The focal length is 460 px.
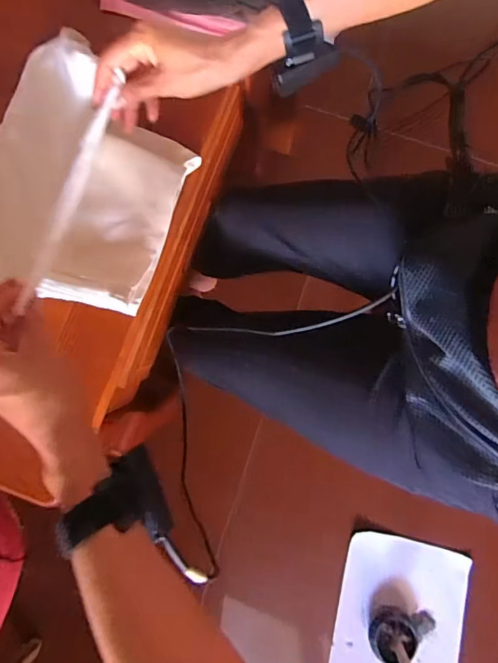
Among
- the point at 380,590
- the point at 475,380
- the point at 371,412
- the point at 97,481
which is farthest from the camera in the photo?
the point at 380,590

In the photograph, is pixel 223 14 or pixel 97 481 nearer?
pixel 97 481

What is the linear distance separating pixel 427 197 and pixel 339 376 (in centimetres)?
23.7

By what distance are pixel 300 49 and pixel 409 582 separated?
3.375 ft

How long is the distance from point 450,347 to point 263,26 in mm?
324

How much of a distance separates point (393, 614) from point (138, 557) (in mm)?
848

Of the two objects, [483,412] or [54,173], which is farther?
[54,173]

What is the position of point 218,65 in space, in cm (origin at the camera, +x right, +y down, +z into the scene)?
(-2.7, -23.8, 36.0)

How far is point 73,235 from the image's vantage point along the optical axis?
466 mm

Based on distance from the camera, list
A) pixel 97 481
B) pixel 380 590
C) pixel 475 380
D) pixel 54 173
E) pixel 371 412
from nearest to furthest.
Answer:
pixel 97 481 → pixel 475 380 → pixel 54 173 → pixel 371 412 → pixel 380 590

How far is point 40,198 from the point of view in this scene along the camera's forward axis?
467 mm

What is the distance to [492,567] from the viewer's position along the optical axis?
118.4 centimetres

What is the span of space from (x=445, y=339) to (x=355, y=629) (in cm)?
83.3

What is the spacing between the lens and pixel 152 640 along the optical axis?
1.021ft

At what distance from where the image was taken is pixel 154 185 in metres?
0.463

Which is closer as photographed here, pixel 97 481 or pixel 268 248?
pixel 97 481

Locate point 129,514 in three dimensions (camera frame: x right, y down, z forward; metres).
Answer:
(-0.093, 0.131, 0.396)

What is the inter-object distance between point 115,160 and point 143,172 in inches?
1.26

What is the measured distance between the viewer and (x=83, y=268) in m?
0.463

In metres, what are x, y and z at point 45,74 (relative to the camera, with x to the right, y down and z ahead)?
(-0.217, -0.278, 0.439)

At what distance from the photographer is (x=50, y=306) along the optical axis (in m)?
0.491

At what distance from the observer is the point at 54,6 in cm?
49.2

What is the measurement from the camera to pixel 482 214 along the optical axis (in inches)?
17.89
